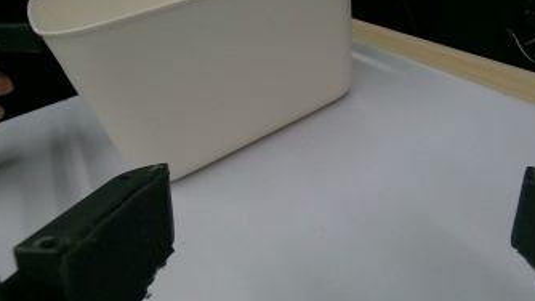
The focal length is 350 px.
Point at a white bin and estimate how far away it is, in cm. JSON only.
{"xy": [197, 42], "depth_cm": 25.3}
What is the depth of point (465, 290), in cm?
20.0
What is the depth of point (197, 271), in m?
0.237
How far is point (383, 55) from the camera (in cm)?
43.9
